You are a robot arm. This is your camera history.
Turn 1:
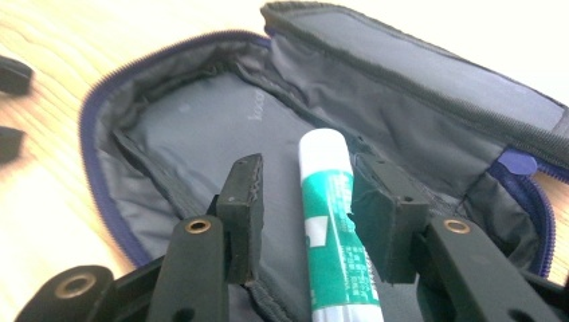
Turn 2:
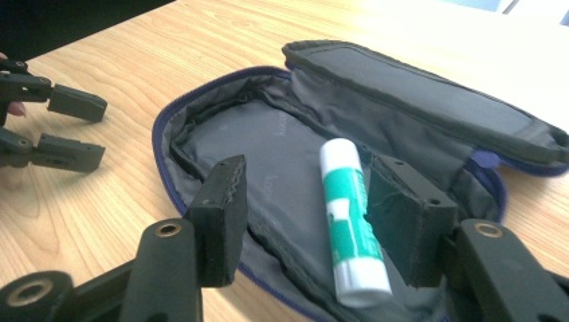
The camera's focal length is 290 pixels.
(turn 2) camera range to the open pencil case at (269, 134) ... 9.1 in.
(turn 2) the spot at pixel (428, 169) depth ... 7.3 in.
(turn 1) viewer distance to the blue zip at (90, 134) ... 5.5 in.
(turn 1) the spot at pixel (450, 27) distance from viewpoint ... 10.3 in.
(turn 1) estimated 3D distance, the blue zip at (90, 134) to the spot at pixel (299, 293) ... 4.8 in.
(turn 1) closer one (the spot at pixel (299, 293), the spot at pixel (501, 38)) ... The spot at pixel (299, 293).
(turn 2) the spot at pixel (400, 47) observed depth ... 12.8 in.
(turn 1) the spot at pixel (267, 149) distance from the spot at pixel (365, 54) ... 3.1 in.
